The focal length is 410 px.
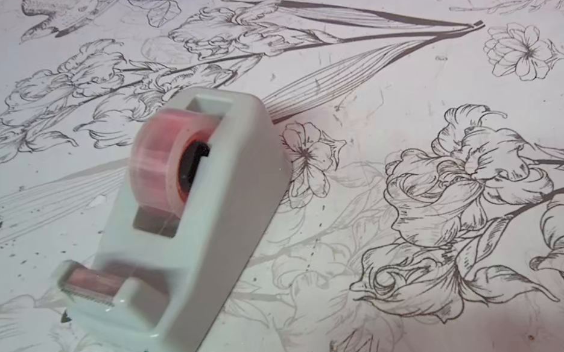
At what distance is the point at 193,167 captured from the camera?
7.82 inches

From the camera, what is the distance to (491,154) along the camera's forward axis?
0.216 metres

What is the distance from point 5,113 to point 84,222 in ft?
0.437

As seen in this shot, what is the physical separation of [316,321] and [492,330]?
7.8cm

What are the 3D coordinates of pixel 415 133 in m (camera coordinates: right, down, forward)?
(0.083, -0.025, 0.241)

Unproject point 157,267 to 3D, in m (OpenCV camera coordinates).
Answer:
(-0.049, 0.037, 0.189)

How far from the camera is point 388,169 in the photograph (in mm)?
228

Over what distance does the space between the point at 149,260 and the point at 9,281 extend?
0.095 metres

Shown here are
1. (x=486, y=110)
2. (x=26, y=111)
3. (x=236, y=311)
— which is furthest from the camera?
(x=26, y=111)

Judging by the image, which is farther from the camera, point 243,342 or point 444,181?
point 444,181

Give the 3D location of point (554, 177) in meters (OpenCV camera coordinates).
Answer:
(0.149, 0.000, 0.196)

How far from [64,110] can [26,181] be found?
62mm

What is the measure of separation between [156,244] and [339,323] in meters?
0.086

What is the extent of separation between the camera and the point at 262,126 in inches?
8.27

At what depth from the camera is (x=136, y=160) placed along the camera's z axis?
19.0cm

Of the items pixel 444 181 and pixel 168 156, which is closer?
pixel 168 156

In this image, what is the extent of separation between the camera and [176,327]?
17.9 centimetres

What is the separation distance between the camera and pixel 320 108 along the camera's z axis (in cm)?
27.5

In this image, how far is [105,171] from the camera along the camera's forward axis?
28.2 centimetres

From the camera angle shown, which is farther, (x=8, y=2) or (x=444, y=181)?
(x=8, y=2)

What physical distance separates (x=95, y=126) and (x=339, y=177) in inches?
6.86

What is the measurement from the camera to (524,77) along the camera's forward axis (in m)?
0.250

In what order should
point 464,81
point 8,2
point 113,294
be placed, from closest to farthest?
1. point 113,294
2. point 464,81
3. point 8,2
